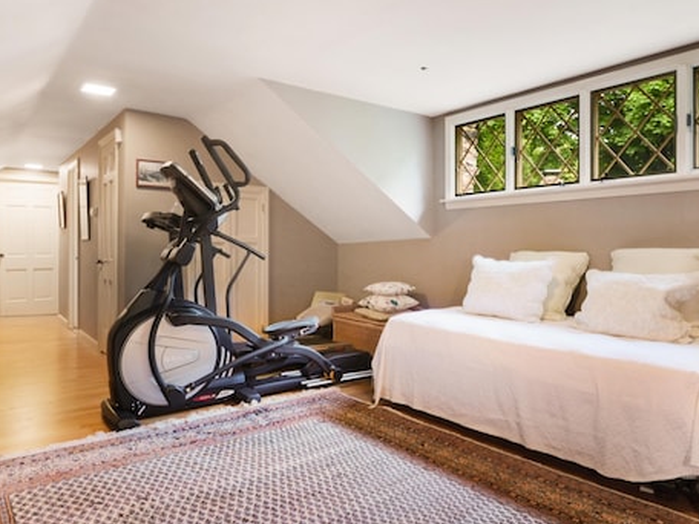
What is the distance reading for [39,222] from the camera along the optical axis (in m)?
8.37

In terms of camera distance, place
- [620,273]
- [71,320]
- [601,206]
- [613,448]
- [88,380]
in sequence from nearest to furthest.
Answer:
1. [613,448]
2. [620,273]
3. [601,206]
4. [88,380]
5. [71,320]

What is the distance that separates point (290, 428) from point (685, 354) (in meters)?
2.01

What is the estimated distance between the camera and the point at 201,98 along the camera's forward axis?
4.18m

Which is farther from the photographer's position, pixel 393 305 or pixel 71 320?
pixel 71 320

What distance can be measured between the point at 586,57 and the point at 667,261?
1.35m

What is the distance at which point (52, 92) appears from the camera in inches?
160

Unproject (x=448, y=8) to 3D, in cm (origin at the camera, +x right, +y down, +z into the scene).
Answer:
(50, -128, 246)

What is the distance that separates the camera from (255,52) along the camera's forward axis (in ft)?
10.3

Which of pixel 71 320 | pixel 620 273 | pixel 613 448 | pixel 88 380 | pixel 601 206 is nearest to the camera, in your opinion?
pixel 613 448

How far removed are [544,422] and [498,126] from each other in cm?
256

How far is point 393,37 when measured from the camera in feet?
9.28

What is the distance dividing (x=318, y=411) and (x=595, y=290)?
180 cm

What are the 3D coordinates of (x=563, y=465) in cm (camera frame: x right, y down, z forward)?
(105, 100, 244)

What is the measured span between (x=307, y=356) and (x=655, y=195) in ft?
8.29

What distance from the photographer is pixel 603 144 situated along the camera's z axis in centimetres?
332

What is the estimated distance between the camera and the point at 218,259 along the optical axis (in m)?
5.19

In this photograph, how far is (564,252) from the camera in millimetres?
3414

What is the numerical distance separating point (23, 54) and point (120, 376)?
6.44 feet

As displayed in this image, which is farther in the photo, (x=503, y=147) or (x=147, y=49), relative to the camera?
(x=503, y=147)

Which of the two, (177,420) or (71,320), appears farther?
(71,320)

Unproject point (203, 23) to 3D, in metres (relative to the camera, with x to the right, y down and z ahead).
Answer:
(-0.79, -1.30, 2.75)

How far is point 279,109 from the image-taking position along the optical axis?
3.89m
